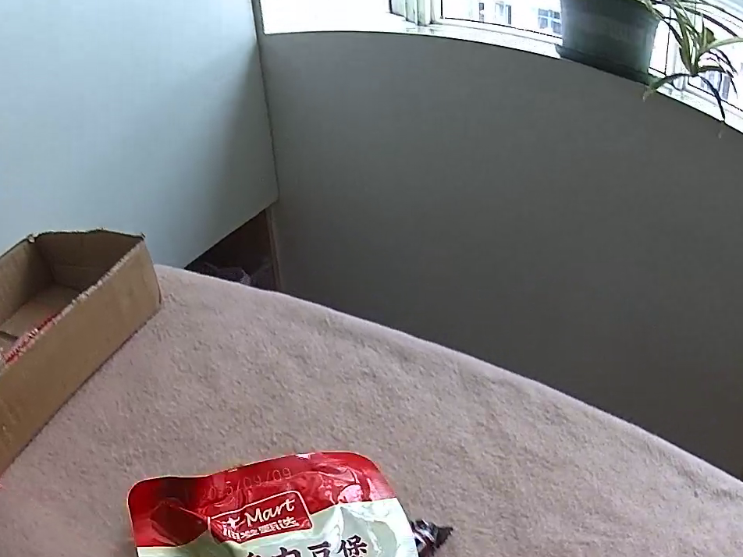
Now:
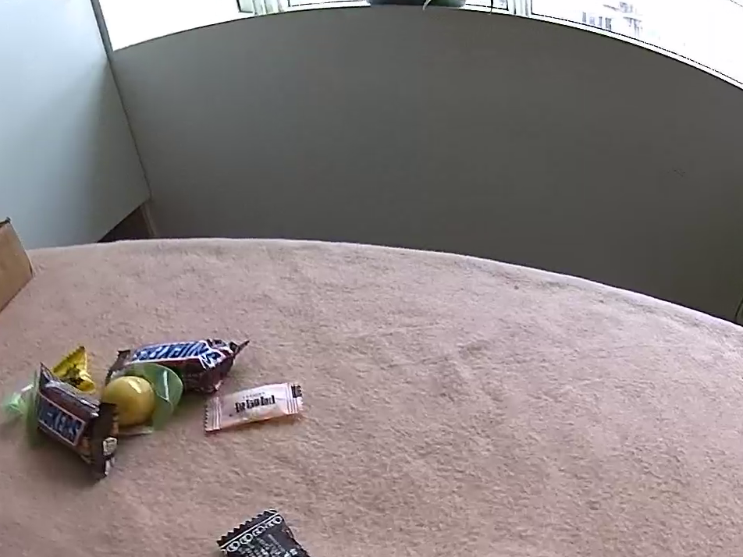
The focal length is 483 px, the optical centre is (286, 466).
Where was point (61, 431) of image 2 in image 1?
out of view
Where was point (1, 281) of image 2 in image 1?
[125, 313]
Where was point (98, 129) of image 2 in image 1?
[236, 120]
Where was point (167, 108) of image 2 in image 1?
[316, 112]
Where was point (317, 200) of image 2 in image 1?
[460, 252]
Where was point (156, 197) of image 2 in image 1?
[284, 204]
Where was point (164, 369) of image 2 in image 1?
hidden
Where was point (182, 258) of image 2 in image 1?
[357, 351]
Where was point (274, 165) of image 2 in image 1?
[422, 204]
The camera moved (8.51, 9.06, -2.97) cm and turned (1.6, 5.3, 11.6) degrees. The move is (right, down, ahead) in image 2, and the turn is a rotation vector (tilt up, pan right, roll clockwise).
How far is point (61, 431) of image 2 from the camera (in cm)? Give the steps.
Same point in image 1: out of view, so can't triangulate
Depth by eye ≈ 22.9 cm
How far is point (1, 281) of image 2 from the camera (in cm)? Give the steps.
Same point in image 1: (125, 313)
Lens distortion: too large to triangulate
Depth by eye ≈ 35.3 cm
